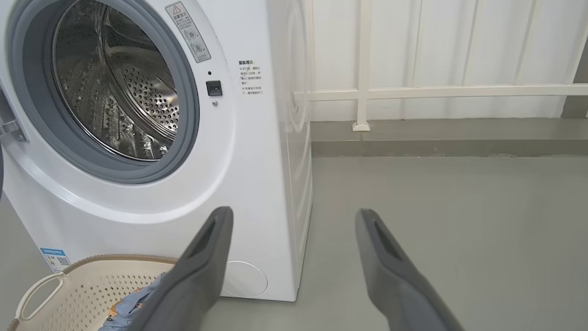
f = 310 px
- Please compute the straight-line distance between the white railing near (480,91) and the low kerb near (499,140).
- Close to 19.0 centimeters.
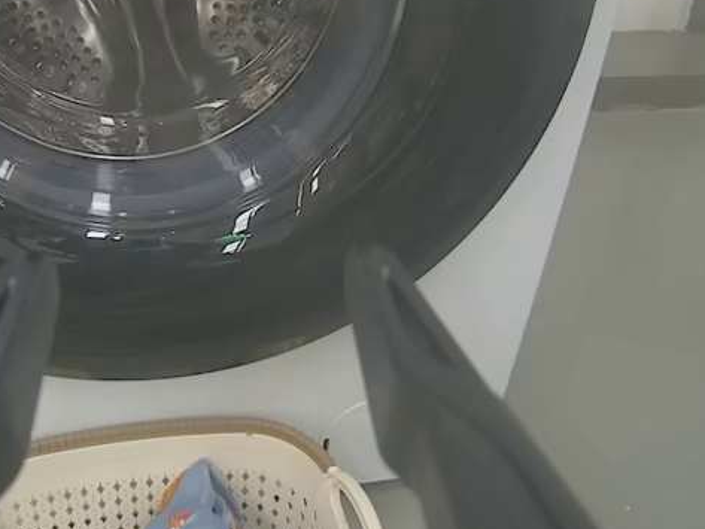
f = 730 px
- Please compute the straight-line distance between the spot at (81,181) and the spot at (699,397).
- Close to 66.9 centimeters.
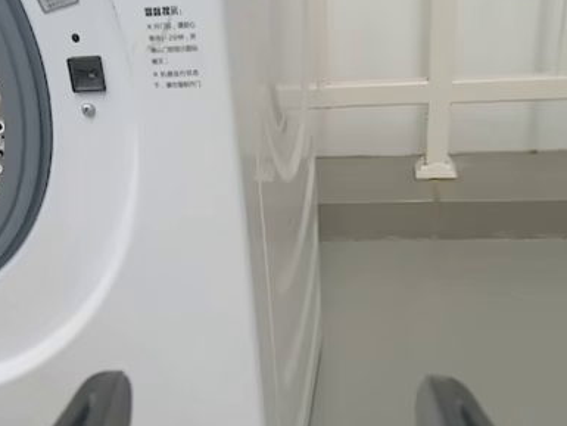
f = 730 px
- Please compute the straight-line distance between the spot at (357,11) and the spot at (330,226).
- Close to 35.0 centimeters.
